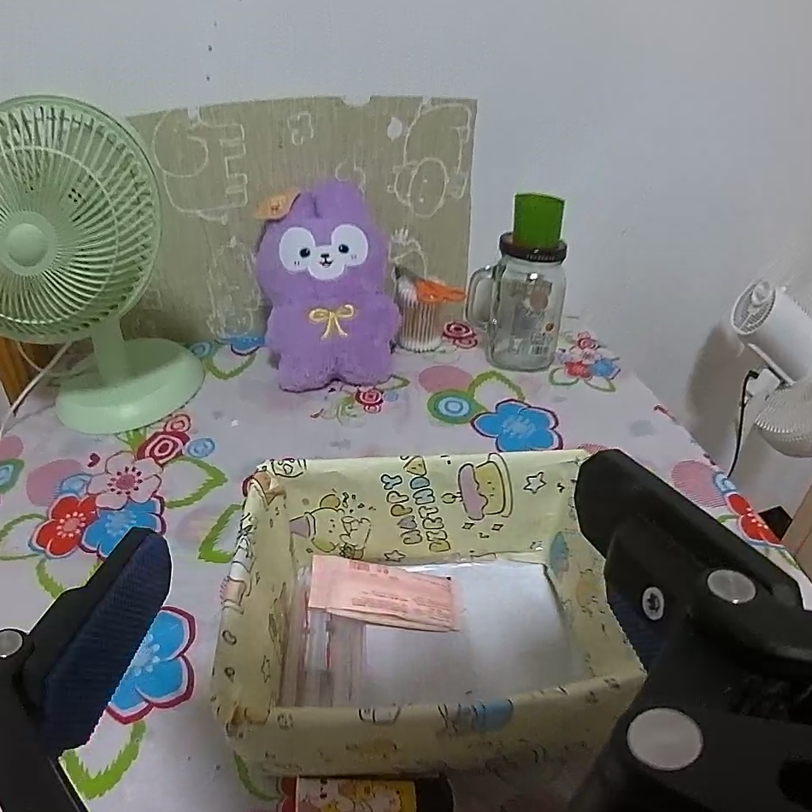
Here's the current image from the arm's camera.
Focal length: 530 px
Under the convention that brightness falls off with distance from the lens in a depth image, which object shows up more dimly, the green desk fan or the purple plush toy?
the purple plush toy
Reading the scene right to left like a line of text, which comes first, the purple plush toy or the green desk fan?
the purple plush toy
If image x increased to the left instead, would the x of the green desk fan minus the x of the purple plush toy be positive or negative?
positive
